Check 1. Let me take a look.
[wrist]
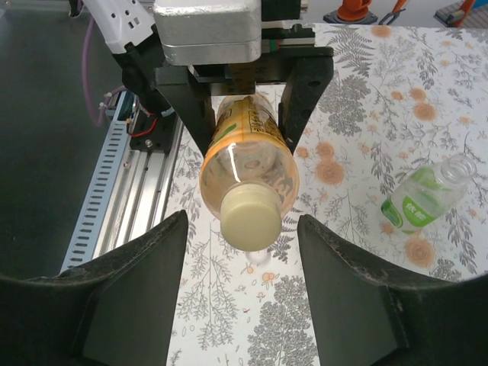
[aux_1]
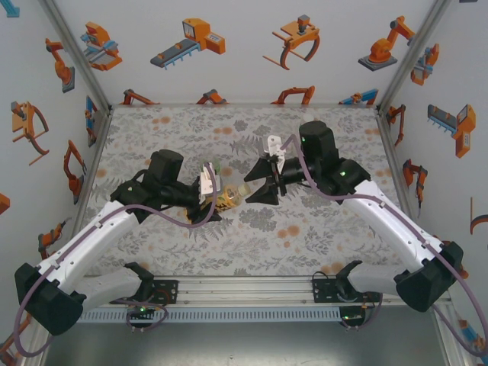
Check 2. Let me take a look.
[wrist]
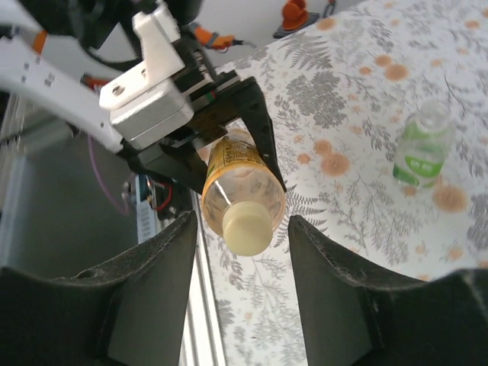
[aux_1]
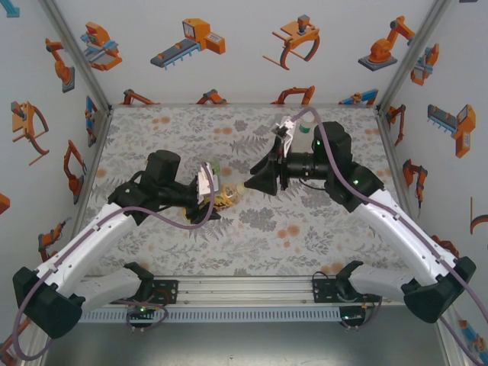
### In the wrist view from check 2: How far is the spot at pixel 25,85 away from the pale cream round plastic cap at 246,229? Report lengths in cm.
39.9

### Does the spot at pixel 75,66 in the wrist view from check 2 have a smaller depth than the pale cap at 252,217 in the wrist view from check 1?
no

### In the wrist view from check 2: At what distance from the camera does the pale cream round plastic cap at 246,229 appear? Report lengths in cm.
17.4

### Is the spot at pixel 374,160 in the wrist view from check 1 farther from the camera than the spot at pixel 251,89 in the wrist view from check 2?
yes

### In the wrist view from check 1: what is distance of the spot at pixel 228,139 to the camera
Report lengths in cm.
17.1

